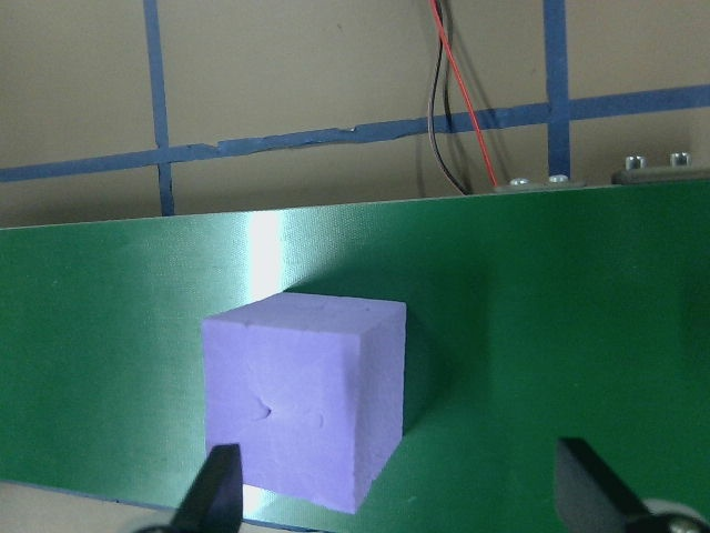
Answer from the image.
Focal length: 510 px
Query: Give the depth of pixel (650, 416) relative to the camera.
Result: 19 centimetres
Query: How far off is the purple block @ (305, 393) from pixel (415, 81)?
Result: 18 centimetres
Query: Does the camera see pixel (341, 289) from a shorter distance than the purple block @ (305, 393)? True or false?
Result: False
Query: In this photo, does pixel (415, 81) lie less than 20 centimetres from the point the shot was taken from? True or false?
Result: False
